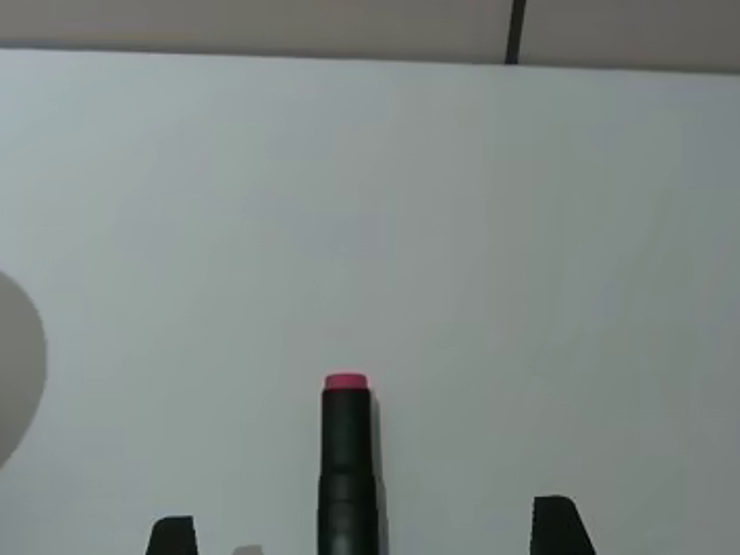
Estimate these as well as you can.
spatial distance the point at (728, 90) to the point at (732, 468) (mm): 134
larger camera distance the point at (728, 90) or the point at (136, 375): point at (728, 90)
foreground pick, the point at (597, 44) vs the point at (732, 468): point at (732, 468)
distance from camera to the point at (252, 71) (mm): 303
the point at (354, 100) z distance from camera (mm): 292
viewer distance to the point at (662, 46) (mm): 285
